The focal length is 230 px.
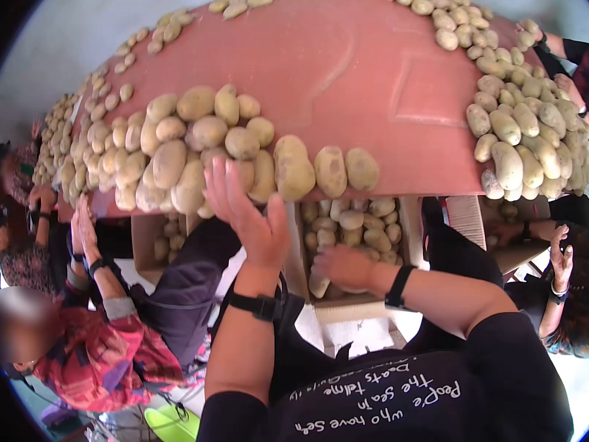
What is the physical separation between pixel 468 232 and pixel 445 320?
0.389 metres

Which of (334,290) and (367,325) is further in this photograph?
(367,325)

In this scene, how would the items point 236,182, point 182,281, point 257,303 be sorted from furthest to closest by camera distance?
1. point 182,281
2. point 257,303
3. point 236,182

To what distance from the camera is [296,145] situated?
0.361 m

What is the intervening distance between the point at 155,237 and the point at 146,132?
543mm

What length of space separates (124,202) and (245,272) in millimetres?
350

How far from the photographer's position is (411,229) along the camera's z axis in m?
0.525

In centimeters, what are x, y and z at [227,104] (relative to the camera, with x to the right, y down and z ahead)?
(-12.4, -20.5, 35.4)

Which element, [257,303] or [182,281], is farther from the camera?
[182,281]

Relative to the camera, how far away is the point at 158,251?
0.741m

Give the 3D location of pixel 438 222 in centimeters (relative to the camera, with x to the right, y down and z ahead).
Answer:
(50.7, 0.7, 68.6)

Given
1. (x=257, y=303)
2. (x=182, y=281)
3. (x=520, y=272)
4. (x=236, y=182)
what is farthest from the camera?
(x=520, y=272)

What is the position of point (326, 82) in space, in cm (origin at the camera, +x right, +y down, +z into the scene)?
(6.1, -28.3, 39.7)

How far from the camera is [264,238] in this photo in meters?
0.284

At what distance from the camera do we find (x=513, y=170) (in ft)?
0.832

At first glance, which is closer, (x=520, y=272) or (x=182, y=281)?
(x=182, y=281)

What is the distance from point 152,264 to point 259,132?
655 millimetres

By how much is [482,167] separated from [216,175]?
48.1cm

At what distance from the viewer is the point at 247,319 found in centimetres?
29.3

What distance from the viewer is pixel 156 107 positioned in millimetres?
289

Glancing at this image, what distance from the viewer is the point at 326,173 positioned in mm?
351

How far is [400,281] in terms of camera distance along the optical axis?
13.00 inches

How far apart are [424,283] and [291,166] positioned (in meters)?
0.279
